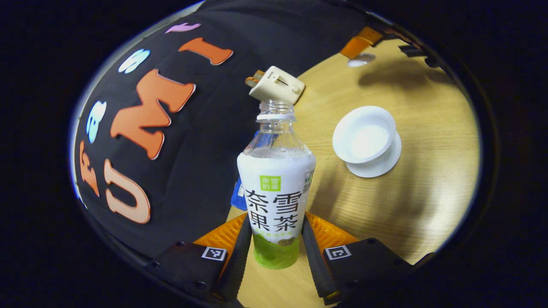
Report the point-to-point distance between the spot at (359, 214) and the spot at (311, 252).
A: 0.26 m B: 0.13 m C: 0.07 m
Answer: B: 0.13 m
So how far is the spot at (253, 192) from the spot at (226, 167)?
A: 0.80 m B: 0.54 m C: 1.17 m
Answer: B: 0.54 m
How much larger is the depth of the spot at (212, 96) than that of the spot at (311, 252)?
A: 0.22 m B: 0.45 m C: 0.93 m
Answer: B: 0.45 m
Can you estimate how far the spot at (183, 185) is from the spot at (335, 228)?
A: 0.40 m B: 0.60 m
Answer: B: 0.60 m
